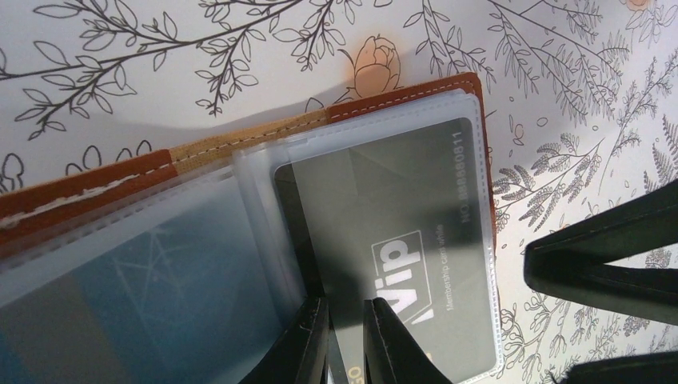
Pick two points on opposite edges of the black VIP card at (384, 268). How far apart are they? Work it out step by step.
Real size ≈ 5.3 cm
Edge pixels: (307, 289), (482, 243)
Size in the image = √((482 − 307)² + (289 − 243)²) = 181 px
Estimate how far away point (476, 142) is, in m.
0.09
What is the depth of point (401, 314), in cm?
10.2
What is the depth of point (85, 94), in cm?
6.7
